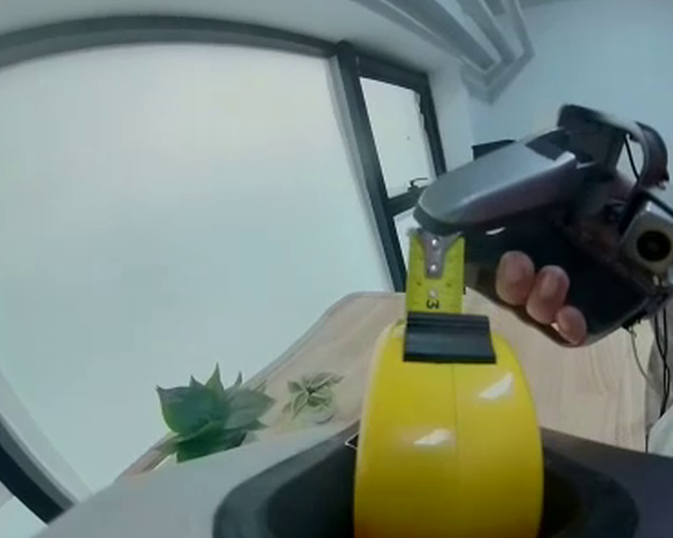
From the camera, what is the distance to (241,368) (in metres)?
0.96

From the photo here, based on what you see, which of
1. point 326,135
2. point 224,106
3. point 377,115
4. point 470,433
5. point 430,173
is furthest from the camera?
point 430,173

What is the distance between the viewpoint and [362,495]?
0.193 feet

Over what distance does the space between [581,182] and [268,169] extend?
1.09m

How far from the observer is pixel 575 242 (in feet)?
0.37

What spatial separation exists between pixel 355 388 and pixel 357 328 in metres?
0.21

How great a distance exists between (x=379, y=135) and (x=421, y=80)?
72.3 centimetres

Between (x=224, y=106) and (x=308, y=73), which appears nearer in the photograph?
(x=224, y=106)

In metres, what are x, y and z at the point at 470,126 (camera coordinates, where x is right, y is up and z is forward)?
(0.888, 1.047, 1.676)

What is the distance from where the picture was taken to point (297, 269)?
1.15 metres

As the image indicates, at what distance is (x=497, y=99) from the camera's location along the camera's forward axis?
6.905 ft

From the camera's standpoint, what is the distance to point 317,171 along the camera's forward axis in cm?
122.1

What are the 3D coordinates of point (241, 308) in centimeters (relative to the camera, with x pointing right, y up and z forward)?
(-33.8, -13.3, 97.9)

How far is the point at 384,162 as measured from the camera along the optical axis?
4.897 ft

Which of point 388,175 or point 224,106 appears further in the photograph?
point 388,175

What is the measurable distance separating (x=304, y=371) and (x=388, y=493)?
1.720 feet

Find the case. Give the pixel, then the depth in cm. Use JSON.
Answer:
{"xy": [444, 448], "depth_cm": 5.7}

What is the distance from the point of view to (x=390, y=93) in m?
1.52
